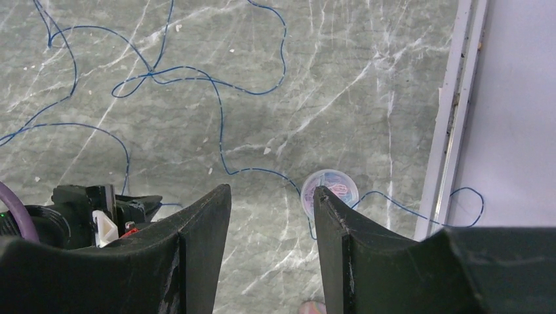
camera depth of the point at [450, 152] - 34.6 centimeters.
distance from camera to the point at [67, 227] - 20.4 centimeters.
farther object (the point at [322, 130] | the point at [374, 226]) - The point at [322, 130].
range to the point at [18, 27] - 37.1 centimeters.
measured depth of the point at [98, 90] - 36.4 centimeters.
